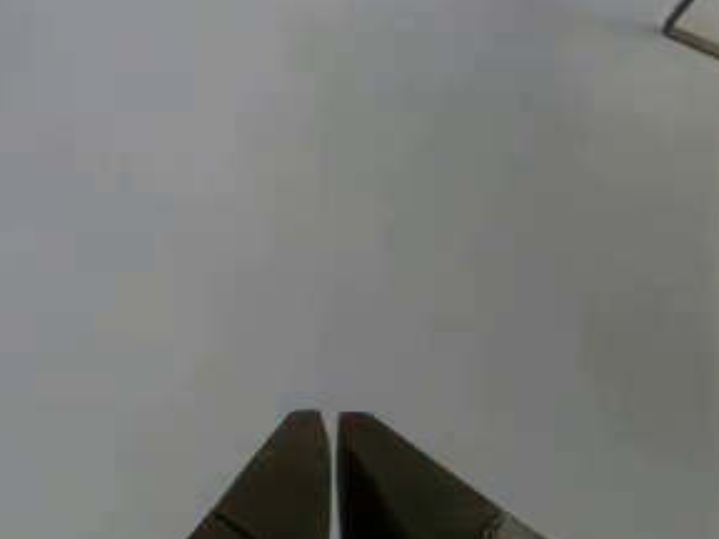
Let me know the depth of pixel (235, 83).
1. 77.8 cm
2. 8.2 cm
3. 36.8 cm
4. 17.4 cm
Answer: 3.
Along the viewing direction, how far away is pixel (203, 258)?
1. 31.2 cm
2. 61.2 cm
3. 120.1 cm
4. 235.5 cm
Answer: 1.
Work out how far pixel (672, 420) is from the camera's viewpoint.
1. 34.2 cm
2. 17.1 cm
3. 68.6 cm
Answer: 1.
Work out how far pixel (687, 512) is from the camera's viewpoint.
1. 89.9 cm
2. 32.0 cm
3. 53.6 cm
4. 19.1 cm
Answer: 2.
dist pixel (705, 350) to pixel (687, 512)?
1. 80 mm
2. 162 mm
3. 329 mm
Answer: 1.
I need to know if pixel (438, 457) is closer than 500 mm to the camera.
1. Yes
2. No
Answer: 1.
